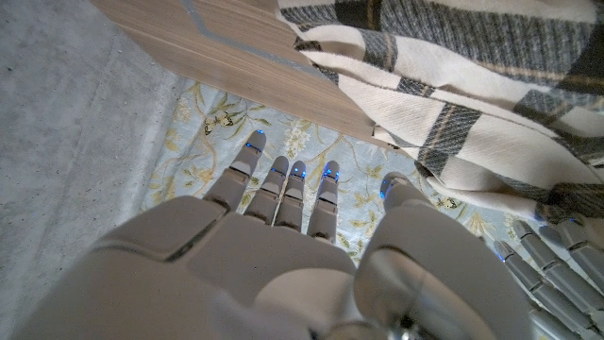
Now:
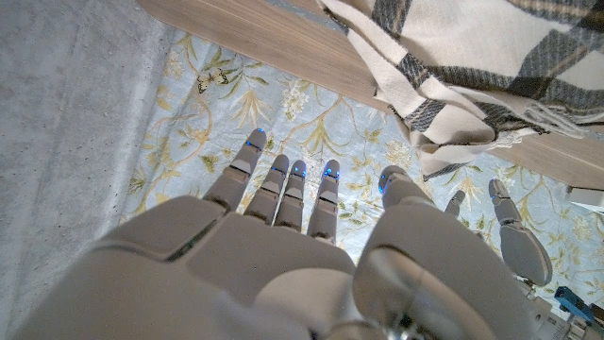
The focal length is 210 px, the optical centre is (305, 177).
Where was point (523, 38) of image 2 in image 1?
[508, 91]
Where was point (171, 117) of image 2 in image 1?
[178, 157]
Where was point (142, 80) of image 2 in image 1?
[154, 124]
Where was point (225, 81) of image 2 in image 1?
[230, 123]
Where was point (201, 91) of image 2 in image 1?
[207, 132]
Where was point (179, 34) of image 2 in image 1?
[189, 82]
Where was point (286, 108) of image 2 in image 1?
[288, 146]
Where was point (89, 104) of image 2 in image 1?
[101, 149]
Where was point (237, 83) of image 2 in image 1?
[241, 125]
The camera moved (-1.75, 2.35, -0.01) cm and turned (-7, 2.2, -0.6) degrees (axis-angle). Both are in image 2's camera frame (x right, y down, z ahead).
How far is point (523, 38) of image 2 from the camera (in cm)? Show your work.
In image 1: (508, 91)
Lens distortion: small, but non-square pixels can throw off triangulation
Estimated depth ≈ 20.1 cm
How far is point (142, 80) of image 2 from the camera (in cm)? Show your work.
In image 1: (154, 124)
Lens distortion: small, but non-square pixels can throw off triangulation
Estimated depth ≈ 54.6 cm
